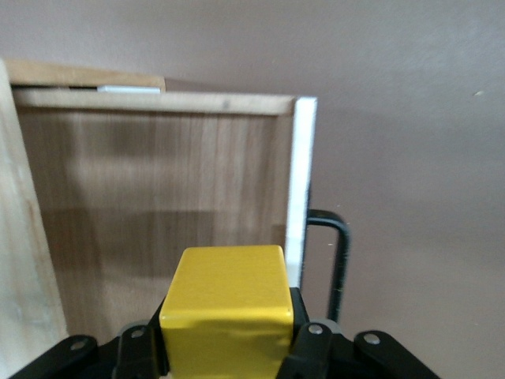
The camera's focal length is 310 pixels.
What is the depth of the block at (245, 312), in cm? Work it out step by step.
Physical span ≈ 5.2 cm
Edges: (160, 312), (292, 312)
Apparent span = 292 - 160 = 132 px
Distance from the camera = focal length · physical span / apparent span = 310 · 5.2 / 132 = 12.2 cm
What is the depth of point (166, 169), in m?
0.191
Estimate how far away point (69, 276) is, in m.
0.206
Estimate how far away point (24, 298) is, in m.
0.173
